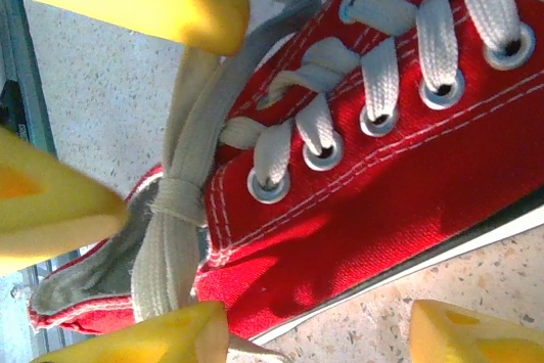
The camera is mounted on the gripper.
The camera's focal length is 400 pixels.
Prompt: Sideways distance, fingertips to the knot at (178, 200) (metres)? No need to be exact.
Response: 0.03 m left.

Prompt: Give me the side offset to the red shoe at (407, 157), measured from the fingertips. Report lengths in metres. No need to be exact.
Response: 0.02 m right.

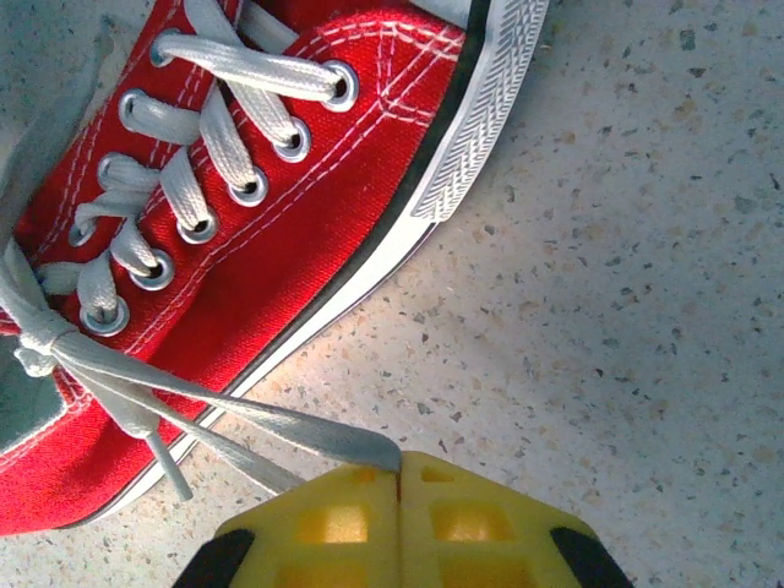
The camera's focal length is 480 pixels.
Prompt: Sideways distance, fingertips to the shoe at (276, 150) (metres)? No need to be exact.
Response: 0.03 m left.

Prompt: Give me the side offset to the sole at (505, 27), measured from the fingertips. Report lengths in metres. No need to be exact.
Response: 0.02 m right.

